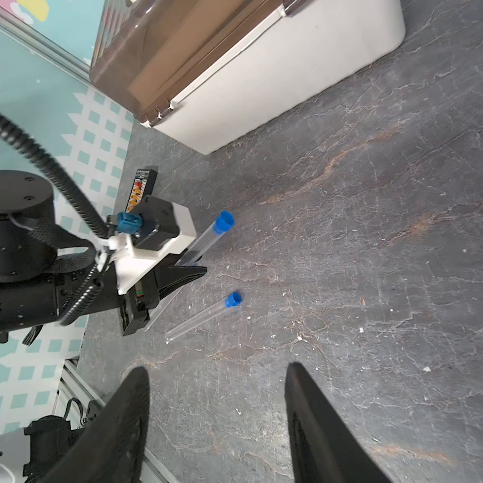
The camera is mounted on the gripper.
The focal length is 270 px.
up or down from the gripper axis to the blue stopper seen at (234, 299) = down
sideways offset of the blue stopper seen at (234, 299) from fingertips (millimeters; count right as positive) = 25
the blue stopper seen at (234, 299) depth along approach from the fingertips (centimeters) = 23
